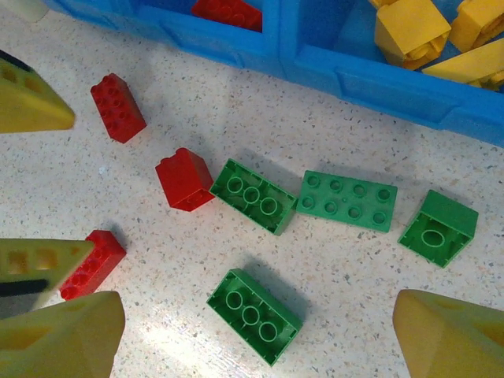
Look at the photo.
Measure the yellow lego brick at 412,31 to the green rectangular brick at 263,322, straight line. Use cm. 22.1 cm.
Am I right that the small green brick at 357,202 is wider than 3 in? Nope.
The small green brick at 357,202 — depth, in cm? 21.0 cm.
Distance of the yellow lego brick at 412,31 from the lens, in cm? 20.4 cm.
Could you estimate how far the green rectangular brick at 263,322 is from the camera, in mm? 213 mm.
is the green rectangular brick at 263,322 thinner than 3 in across Yep.
